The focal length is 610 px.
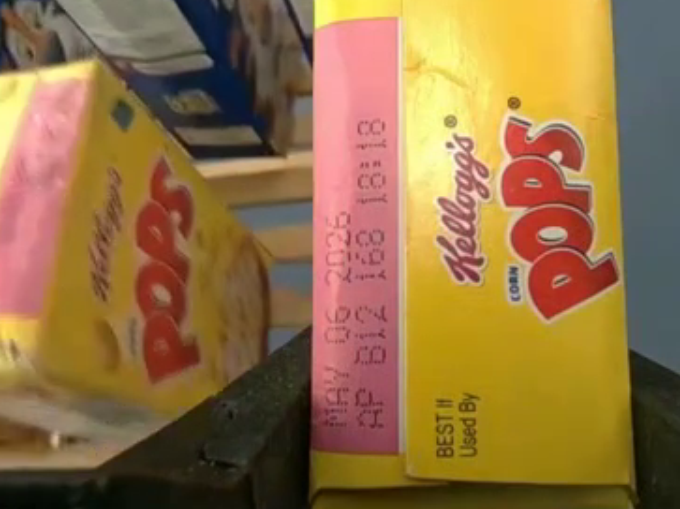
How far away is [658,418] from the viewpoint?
6.8cm

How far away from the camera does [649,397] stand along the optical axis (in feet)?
0.23

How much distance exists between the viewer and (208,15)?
190mm

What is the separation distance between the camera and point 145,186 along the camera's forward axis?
0.514 ft

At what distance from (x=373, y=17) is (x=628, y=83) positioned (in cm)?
41.9

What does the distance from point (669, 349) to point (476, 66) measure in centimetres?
34.4

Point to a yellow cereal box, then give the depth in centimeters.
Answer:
(458, 244), 7.1 centimeters

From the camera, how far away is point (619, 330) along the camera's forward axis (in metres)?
0.07

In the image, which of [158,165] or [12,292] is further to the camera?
[158,165]

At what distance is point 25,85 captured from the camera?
0.14 metres

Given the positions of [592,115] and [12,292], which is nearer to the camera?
[592,115]

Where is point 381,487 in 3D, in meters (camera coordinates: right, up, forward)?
(0.005, -0.027, 0.070)

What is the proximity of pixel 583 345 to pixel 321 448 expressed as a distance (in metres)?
0.03

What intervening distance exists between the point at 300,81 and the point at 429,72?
21.0 centimetres

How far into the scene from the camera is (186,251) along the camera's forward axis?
0.579 ft

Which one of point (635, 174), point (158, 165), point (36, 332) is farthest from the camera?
point (635, 174)

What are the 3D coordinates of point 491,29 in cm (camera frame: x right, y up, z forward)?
(1.9, 2.8, 7.4)

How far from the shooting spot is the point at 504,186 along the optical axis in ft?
0.23
